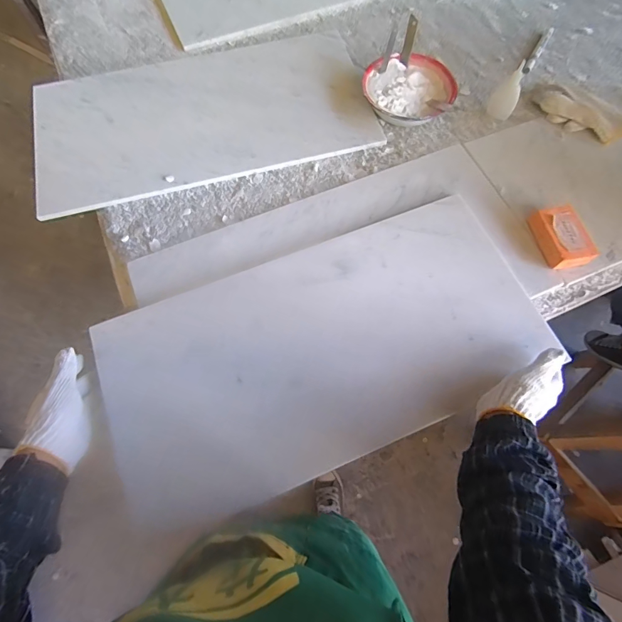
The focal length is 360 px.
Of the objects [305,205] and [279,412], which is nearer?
[279,412]

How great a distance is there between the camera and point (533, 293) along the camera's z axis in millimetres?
555

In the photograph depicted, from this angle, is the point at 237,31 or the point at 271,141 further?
the point at 237,31

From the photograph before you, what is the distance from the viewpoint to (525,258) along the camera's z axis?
1.870ft

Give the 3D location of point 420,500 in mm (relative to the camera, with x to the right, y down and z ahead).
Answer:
(349, 605, 1165)

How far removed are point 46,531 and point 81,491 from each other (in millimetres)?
984

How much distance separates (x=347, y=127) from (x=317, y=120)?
5.6 centimetres

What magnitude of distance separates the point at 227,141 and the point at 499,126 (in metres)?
0.497

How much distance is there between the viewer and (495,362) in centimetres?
49.7

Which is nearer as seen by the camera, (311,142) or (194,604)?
(194,604)

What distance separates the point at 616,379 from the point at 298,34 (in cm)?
142.1

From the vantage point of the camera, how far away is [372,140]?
2.159 feet

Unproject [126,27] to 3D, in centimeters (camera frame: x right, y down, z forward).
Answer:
(-38.6, -59.5, 76.5)

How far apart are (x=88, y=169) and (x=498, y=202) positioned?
2.288 ft

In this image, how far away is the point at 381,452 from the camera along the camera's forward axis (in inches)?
47.76

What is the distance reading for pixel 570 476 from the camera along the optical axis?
38.97 inches

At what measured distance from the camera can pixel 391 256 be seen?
556 mm

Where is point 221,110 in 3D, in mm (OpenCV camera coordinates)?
(-166, -369, 671)

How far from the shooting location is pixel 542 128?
2.158 ft

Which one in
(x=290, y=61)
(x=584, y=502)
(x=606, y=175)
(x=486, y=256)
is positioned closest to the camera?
(x=486, y=256)

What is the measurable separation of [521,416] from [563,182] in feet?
1.438

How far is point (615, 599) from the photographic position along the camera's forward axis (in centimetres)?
86.1

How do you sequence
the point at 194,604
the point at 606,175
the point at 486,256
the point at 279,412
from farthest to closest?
1. the point at 606,175
2. the point at 486,256
3. the point at 279,412
4. the point at 194,604
